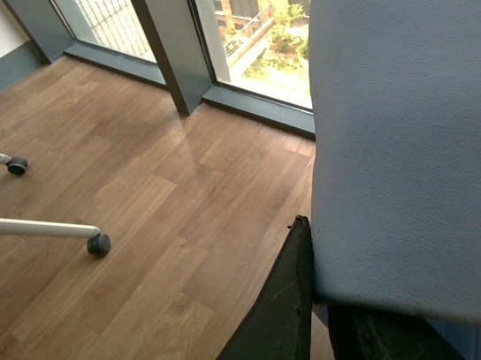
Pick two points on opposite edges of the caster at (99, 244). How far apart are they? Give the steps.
Real size ≈ 5.6 cm
Edge pixels: (87, 244), (110, 244)
Size in pixels = 110 − 87 = 23 px
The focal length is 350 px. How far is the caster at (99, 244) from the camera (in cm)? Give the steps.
Depth = focal length × real size ÷ size in pixels = 350 × 5.6 ÷ 23 = 85.2 cm
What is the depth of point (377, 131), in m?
0.071
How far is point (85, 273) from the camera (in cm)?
87.8
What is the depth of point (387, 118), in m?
0.070
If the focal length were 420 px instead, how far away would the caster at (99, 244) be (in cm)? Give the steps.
Depth = focal length × real size ÷ size in pixels = 420 × 5.6 ÷ 23 = 102.3 cm
